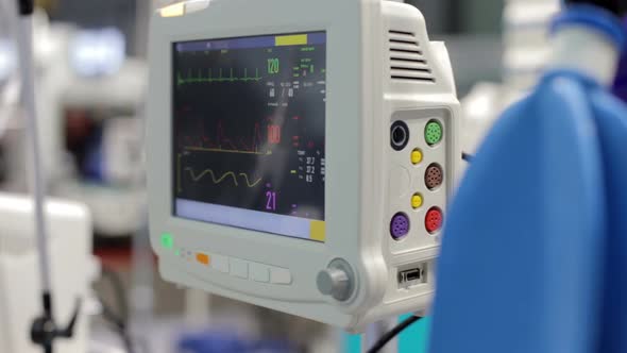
How far off is the monitor screen at pixel (x=251, y=132) from whoever took this picture (cm)? Answer in a sentence.
Seen from the camera, the monitor screen at pixel (x=251, y=132) lies at a depth of 83.0 centimeters.
